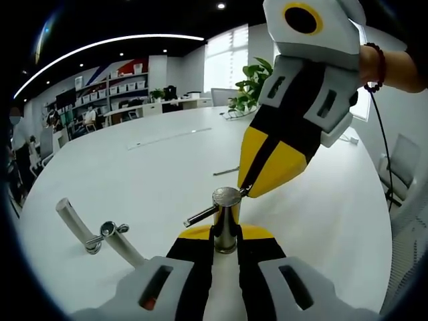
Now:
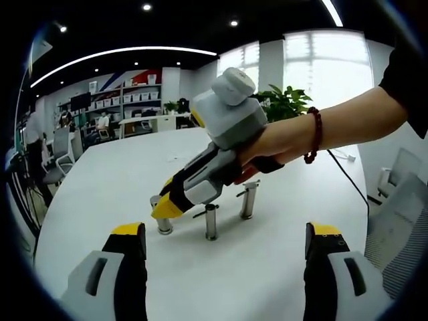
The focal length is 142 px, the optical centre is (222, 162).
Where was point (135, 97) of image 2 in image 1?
[121, 88]
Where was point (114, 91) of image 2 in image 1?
[99, 84]
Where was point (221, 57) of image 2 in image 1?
[208, 42]
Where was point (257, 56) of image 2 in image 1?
[246, 39]
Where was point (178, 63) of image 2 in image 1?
[164, 50]
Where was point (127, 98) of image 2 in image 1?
[113, 90]
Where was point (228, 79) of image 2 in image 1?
moved
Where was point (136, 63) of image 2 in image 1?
[121, 54]
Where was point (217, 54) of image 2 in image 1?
[204, 39]
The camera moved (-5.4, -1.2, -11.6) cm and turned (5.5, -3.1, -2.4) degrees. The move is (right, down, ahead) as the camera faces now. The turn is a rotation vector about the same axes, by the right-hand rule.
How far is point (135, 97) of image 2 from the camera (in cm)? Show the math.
Match in image 1: (121, 88)
Lens distortion: too large to triangulate
Depth: about 407.1 cm
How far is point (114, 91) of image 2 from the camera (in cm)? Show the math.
Match in image 1: (99, 84)
Lens distortion: too large to triangulate
Depth: about 354.8 cm
